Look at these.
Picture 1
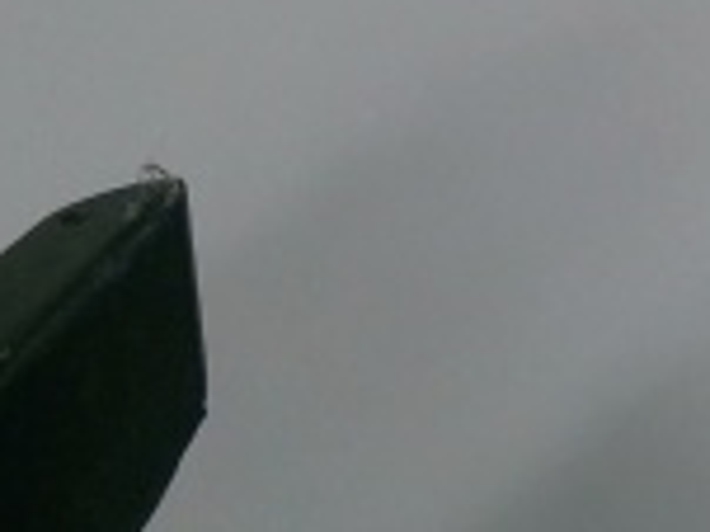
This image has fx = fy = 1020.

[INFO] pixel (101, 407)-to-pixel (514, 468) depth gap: 2.7 inches
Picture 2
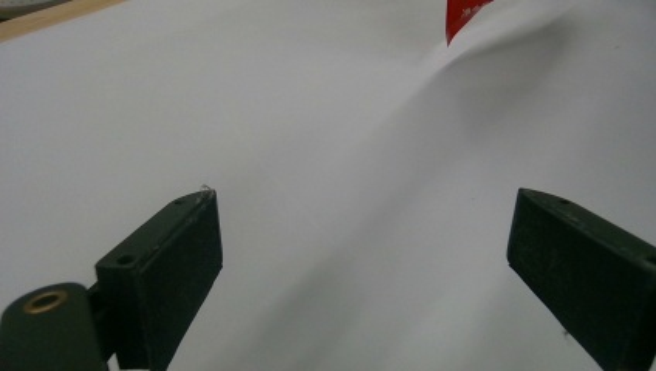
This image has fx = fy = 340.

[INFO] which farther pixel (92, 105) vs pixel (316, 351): Pixel (92, 105)
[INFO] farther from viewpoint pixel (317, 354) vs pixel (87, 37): Pixel (87, 37)
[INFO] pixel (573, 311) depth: 3.0 inches
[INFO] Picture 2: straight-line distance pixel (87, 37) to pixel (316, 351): 11.7 inches
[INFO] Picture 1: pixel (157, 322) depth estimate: 3.7 inches
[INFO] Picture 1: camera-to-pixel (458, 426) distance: 6.2 inches
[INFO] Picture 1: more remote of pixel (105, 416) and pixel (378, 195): Pixel (378, 195)
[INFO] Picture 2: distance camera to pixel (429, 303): 5.7 inches
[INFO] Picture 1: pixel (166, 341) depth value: 3.7 inches
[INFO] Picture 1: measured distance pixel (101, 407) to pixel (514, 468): 3.3 inches
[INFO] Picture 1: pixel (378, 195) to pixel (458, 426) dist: 1.8 inches
